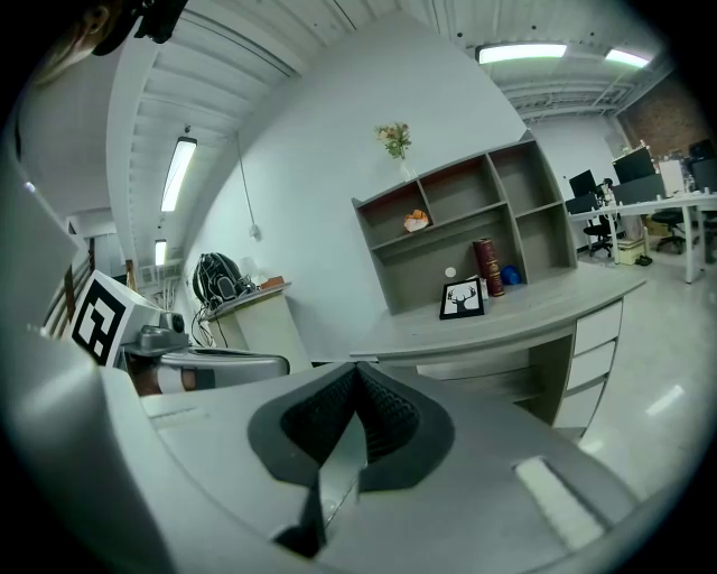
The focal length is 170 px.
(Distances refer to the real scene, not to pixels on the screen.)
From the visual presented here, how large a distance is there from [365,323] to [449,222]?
0.726 m

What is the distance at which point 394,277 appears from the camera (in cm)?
88.7

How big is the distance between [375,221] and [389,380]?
0.867 meters

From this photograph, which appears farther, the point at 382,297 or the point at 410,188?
the point at 382,297

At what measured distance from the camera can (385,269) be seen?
0.880 m

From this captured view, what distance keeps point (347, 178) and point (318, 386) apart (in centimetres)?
103.4

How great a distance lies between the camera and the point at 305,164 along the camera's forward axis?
97.4 centimetres

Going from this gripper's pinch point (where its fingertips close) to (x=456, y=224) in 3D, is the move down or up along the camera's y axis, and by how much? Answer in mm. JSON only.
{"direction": "up", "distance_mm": 318}

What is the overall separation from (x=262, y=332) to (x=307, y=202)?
0.843 metres

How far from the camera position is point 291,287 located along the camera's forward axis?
1.254 meters

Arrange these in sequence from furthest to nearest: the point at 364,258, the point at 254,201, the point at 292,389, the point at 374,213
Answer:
the point at 254,201 → the point at 364,258 → the point at 374,213 → the point at 292,389

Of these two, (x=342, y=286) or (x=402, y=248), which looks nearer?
(x=402, y=248)

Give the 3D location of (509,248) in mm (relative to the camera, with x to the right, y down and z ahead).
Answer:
(683, -155, 615)

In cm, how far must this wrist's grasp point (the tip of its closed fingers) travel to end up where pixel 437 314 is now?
61.3

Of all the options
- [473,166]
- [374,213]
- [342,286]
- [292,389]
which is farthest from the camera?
[342,286]

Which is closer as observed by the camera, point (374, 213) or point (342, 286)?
point (374, 213)

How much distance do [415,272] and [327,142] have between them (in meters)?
0.954

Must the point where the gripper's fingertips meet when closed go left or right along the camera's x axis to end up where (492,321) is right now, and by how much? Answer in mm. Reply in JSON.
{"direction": "right", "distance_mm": 399}

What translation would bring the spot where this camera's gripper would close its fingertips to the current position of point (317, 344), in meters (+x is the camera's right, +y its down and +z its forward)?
(-0.320, 0.437, 1.160)

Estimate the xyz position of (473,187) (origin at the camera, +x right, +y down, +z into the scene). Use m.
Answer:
(0.521, -0.433, 0.628)

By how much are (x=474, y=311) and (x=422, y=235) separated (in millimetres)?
428

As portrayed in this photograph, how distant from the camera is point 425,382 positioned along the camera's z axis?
0.250ft

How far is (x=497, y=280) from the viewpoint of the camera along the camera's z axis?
1.752 feet

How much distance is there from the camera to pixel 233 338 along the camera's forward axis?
0.854 meters

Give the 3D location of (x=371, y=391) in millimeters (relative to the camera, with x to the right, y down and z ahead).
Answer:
(7, 62, 87)

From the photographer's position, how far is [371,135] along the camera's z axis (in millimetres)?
761

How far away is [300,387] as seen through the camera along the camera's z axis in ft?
0.222
